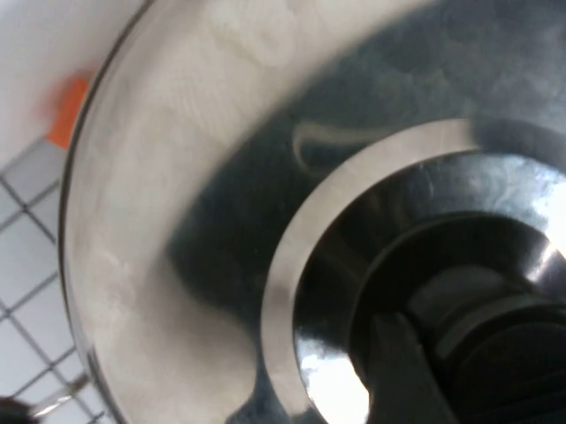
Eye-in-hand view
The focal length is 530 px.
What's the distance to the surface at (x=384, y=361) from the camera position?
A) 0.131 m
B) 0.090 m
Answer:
B
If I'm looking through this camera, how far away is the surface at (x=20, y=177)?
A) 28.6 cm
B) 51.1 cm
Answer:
A
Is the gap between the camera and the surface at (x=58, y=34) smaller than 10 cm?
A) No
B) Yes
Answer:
A
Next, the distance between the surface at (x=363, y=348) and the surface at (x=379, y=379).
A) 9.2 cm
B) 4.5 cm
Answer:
B
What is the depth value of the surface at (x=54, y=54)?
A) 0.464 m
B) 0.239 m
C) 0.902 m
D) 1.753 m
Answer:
B
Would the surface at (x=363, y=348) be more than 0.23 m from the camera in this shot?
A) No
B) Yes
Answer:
A
